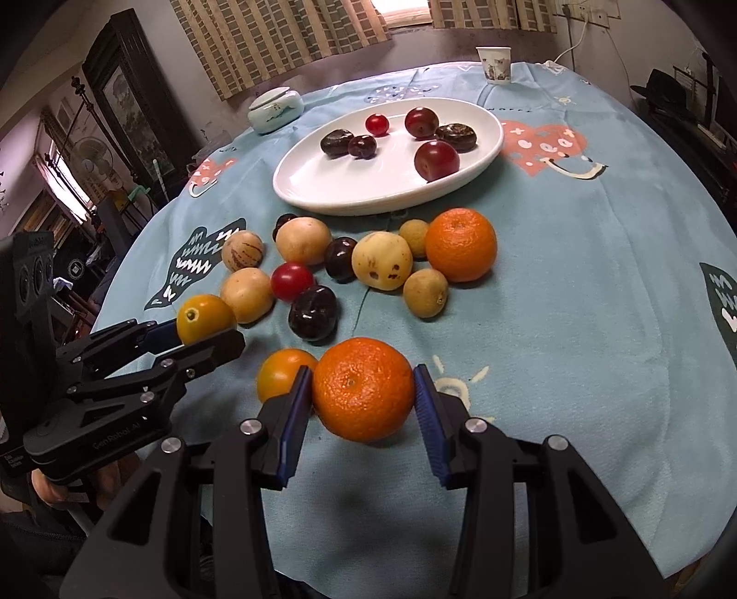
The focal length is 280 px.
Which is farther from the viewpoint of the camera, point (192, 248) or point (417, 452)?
point (192, 248)

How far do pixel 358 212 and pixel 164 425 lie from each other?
196 mm

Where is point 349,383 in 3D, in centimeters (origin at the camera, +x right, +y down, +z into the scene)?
(-0.6, 3.1, 10.5)

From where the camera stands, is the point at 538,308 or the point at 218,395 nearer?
the point at 538,308

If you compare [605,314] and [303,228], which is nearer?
[605,314]

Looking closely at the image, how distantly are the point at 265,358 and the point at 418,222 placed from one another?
143mm

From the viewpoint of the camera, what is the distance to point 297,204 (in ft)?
0.763

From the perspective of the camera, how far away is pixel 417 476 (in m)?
0.117

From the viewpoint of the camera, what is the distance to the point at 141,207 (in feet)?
5.625

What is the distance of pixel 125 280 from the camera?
0.349 meters

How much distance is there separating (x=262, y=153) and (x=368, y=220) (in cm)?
36.2

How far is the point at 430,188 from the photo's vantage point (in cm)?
19.0

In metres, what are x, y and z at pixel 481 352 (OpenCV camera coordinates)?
(0.065, 0.028, 0.147)

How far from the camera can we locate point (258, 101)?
1.667 ft

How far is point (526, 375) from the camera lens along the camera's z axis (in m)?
0.130

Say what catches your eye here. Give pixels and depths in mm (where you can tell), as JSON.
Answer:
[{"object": "white oval plate", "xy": [350, 194]}, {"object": "red tomato", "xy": [291, 281], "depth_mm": 193}, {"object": "mandarin", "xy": [364, 388], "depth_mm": 102}, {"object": "small orange fruit", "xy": [283, 373], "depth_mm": 146}]

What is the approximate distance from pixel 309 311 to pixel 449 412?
111 millimetres

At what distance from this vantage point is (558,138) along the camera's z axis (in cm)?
23.8
